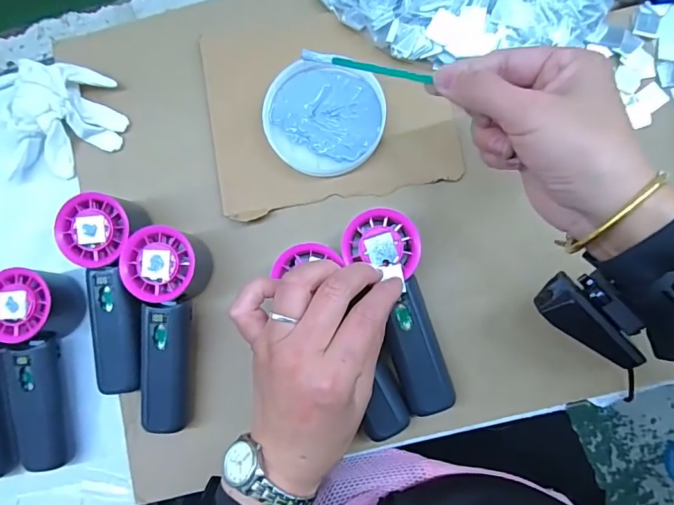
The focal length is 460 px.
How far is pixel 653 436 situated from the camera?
1020 millimetres

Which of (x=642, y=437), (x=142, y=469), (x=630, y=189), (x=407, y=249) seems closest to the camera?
(x=630, y=189)

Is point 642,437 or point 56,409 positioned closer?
point 56,409

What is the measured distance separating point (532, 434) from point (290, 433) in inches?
13.75

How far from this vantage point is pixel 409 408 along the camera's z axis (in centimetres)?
34.6

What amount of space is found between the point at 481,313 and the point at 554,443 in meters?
0.238

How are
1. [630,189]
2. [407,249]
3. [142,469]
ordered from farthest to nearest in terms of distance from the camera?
[142,469]
[407,249]
[630,189]

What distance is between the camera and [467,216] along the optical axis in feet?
1.265

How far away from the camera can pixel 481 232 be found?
1.263ft

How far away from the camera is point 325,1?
1.320 feet

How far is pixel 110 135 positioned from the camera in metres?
0.408

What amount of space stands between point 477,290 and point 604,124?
17.5 cm

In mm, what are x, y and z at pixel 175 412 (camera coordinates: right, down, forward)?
(-125, 124, 358)

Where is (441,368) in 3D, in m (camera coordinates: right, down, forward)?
(0.079, 0.088, 0.346)

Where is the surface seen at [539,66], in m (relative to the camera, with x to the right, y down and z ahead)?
(0.117, -0.108, 0.267)

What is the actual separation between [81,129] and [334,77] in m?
0.224

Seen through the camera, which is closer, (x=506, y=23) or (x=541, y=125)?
(x=541, y=125)

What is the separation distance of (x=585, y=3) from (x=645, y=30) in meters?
0.068

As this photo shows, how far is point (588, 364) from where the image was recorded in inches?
13.93

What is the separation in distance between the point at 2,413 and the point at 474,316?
15.39 inches

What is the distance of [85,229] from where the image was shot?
0.347 metres

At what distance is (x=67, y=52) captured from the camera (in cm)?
41.8

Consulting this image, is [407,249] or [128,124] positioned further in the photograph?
[128,124]
